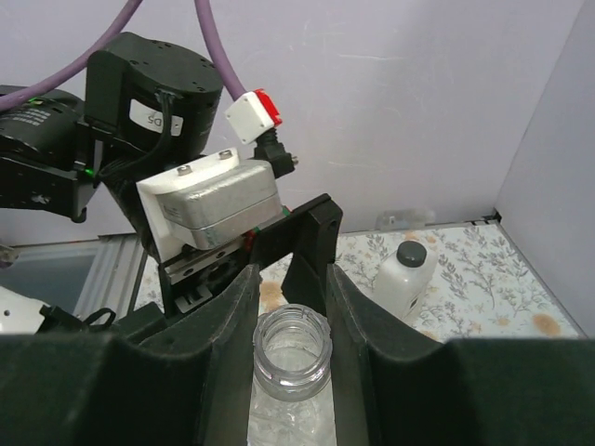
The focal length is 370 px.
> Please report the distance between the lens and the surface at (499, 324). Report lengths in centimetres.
~57.6 centimetres
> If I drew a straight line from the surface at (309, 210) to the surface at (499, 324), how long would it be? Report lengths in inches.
~19.8 inches
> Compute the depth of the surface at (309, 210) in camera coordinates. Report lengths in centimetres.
~21.9 centimetres
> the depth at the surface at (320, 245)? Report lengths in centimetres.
~22.8 centimetres
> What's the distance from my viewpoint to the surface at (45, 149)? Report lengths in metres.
~0.216 metres
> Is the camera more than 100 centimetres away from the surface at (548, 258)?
No
